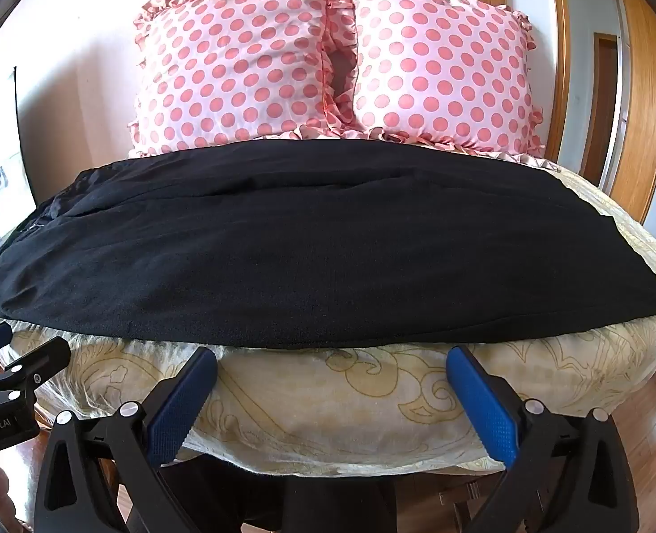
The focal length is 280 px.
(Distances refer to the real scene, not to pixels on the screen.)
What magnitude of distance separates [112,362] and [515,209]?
32.5 centimetres

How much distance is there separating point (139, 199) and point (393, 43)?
0.47 m

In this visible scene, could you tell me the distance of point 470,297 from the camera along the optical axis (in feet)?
0.42

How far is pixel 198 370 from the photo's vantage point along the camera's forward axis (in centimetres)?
9.0

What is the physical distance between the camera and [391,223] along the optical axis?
194mm

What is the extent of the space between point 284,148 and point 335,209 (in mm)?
165

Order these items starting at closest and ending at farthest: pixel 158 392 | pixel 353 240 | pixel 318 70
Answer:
pixel 158 392 → pixel 353 240 → pixel 318 70

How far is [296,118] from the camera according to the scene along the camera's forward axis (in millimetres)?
448

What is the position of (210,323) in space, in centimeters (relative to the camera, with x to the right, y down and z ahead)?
(-5.6, 2.7, 12.3)

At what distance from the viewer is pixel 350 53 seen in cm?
44.9

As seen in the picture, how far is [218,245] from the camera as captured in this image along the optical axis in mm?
181

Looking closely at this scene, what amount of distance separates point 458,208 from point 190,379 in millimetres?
219

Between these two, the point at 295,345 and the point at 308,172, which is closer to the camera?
the point at 295,345

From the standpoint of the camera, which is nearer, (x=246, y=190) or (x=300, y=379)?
(x=300, y=379)

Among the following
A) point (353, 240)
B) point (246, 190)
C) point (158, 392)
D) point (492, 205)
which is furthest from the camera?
point (246, 190)

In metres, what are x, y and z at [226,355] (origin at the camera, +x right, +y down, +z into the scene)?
(-0.045, 0.039, 0.114)

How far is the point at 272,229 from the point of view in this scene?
195mm

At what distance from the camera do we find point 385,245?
0.565 feet

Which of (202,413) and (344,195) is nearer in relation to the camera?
(202,413)

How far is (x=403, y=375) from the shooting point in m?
0.11

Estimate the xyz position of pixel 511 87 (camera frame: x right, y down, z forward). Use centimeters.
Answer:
(35.1, -34.9, 36.0)

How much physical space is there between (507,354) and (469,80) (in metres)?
0.48

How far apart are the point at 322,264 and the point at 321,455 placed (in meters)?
0.10
